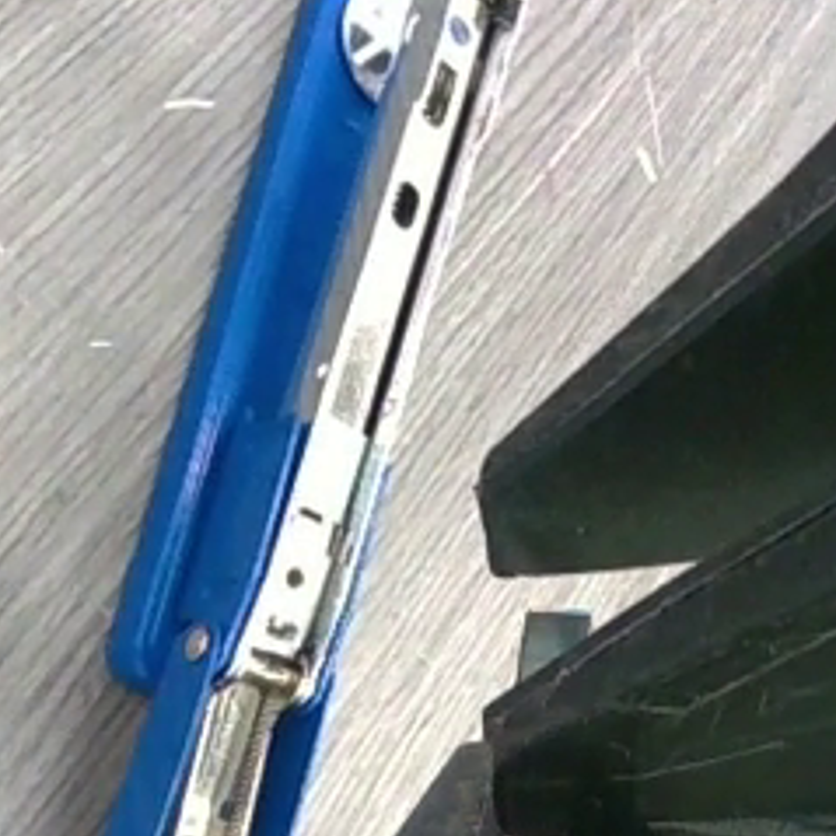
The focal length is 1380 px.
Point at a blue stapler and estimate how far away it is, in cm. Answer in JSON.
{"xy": [246, 568], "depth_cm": 21.9}
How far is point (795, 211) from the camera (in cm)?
10.6
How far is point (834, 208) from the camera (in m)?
0.103
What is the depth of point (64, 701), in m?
0.225
